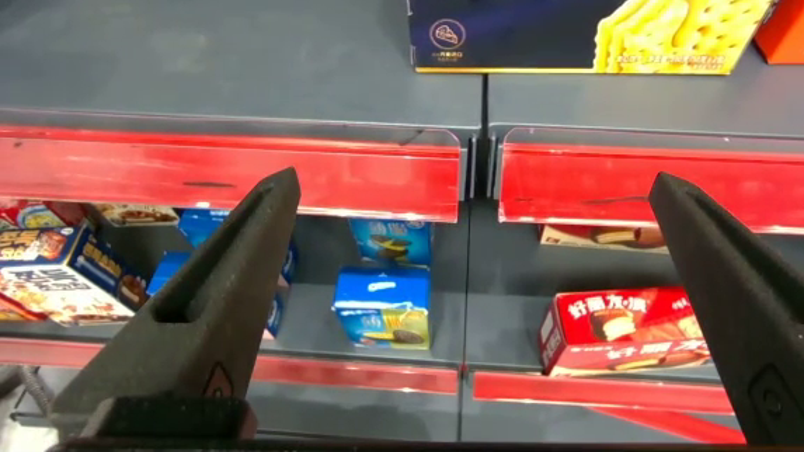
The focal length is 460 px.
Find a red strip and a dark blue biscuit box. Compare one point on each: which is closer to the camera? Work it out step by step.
Red strip: at (664, 396), depth ≈ 53.6 cm
Dark blue biscuit box: at (380, 303), depth ≈ 47.1 cm
Compare the depths: 47.1 < 53.6
Closer: dark blue biscuit box
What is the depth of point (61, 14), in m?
0.28
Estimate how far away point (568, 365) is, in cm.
50.6
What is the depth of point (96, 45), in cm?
26.1
